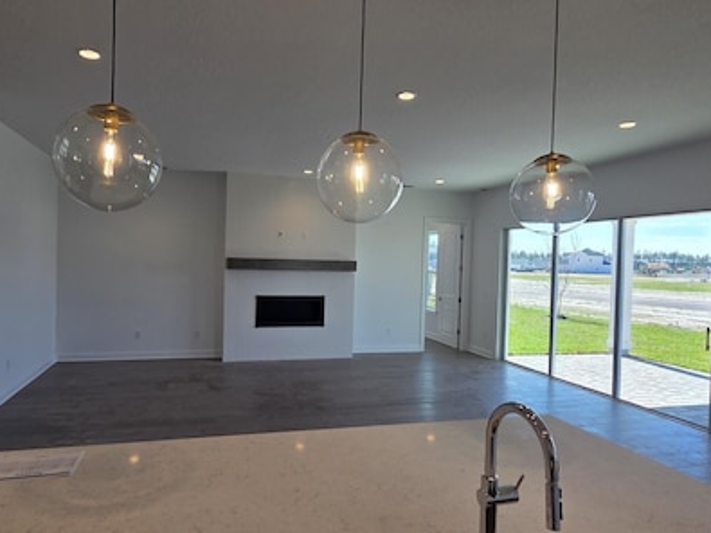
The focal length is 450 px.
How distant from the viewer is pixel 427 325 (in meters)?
9.48

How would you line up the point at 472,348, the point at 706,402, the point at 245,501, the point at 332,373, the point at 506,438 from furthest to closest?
1. the point at 472,348
2. the point at 332,373
3. the point at 706,402
4. the point at 506,438
5. the point at 245,501

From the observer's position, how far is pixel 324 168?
1.91 m

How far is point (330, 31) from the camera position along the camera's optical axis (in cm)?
250

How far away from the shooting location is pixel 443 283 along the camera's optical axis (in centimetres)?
895

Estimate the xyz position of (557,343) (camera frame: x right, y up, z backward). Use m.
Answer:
(2.85, -1.10, -6.69)

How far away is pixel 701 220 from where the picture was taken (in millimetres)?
4891

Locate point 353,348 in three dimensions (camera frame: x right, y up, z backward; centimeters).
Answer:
(-6, -140, -771)

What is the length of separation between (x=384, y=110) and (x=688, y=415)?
4506 millimetres

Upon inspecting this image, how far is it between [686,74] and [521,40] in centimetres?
128

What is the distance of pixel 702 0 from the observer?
2.25 metres

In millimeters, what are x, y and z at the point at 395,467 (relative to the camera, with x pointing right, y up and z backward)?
(127, -680, -1534)

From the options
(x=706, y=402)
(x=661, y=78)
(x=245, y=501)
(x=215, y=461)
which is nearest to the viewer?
(x=245, y=501)

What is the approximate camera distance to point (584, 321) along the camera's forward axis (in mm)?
6278

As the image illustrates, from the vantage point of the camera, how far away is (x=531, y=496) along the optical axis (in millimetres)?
1390

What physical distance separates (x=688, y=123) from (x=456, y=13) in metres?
2.96

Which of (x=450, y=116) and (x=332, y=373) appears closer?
(x=450, y=116)

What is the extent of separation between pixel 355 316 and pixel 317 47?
18.2 ft

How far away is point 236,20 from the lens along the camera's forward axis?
2365 millimetres

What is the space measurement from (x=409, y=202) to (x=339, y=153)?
246 inches

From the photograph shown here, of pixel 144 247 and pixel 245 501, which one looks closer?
pixel 245 501

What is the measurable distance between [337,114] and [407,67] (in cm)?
105

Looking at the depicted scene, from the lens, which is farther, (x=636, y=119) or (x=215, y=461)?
(x=636, y=119)
